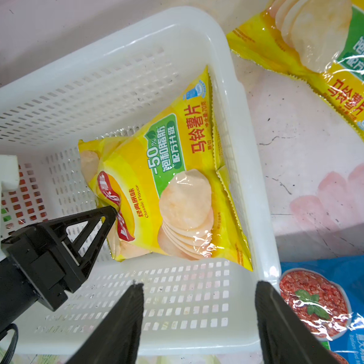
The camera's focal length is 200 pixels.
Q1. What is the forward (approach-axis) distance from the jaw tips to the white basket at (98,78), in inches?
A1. Approx. 5.8 in.

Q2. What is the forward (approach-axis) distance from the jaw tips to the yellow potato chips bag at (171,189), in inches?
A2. Approx. 3.8 in.

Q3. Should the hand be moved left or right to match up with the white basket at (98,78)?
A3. Looks like left.

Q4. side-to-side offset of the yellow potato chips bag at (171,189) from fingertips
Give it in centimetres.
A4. Approximately 2.5 cm left.

